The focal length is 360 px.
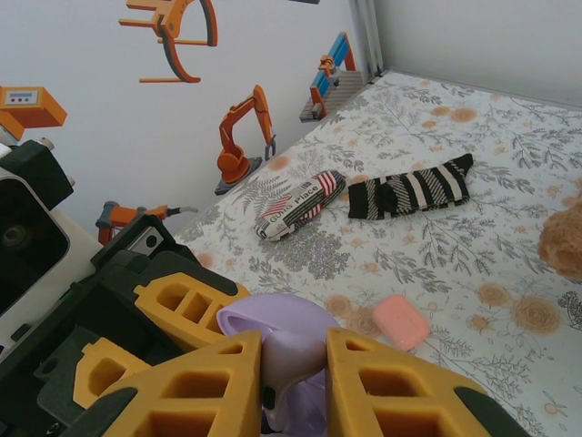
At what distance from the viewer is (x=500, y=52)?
2.003 feet

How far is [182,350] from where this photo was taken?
158 millimetres

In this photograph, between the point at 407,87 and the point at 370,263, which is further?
the point at 407,87

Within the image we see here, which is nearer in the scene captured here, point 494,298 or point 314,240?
point 494,298

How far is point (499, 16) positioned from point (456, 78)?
0.472 feet

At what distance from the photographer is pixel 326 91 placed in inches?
31.53

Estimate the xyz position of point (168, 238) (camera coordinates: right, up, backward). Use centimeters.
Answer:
(-6.3, -1.1, -18.3)

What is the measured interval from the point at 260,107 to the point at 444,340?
1.777 ft

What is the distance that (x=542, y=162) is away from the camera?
483 millimetres

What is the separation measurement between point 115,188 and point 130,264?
53.7cm

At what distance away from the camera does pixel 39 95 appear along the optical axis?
19.77 inches

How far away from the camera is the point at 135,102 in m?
0.58

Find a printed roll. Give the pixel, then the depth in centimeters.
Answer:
(300, 205), 54.0 centimeters

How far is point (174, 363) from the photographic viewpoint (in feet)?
0.24

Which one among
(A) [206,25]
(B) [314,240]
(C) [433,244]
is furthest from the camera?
(A) [206,25]

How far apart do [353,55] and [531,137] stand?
0.43m

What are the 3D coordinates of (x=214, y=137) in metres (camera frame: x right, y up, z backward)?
(-0.150, 0.156, -0.692)

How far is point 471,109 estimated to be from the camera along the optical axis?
1.981 feet

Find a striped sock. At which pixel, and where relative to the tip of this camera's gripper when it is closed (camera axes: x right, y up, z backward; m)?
(409,193), offset (0.166, 0.068, -0.413)
